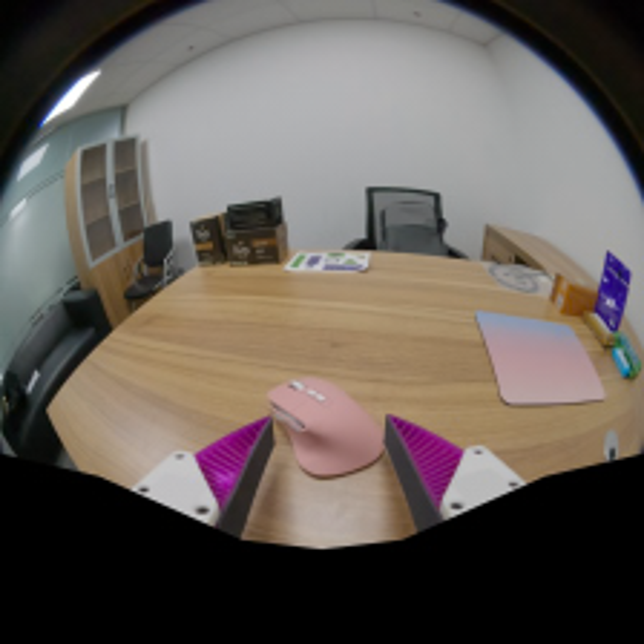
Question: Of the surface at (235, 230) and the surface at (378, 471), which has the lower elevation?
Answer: surface at (378, 471)

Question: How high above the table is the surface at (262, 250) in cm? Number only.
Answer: 4

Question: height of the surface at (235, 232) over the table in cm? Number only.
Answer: 10

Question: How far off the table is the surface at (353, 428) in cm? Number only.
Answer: 3

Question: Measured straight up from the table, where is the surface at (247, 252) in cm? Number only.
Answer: 4

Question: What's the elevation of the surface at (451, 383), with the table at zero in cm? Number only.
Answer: 0

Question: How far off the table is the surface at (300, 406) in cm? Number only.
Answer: 4

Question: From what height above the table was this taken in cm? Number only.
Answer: 22

